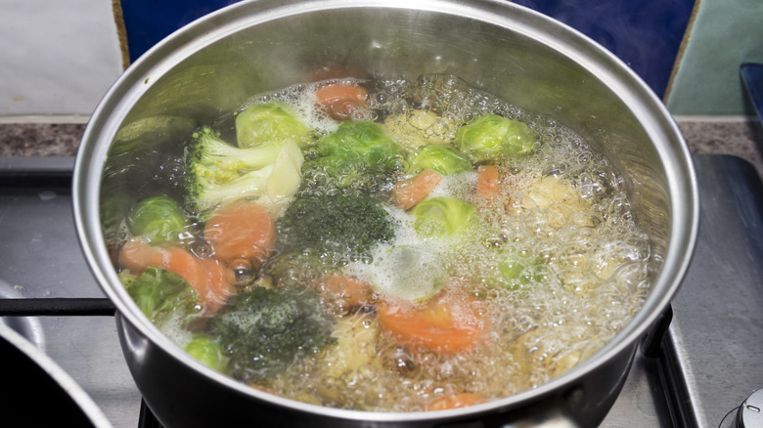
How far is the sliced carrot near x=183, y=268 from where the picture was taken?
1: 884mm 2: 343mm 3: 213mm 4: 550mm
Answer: 2
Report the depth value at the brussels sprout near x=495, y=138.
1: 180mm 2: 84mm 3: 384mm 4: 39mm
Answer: 3
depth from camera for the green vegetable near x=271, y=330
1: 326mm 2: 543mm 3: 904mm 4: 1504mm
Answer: 1
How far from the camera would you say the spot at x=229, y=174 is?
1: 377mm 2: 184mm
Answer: 1
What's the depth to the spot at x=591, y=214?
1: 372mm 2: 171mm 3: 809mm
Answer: 1
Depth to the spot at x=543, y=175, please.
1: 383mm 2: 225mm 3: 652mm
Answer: 1
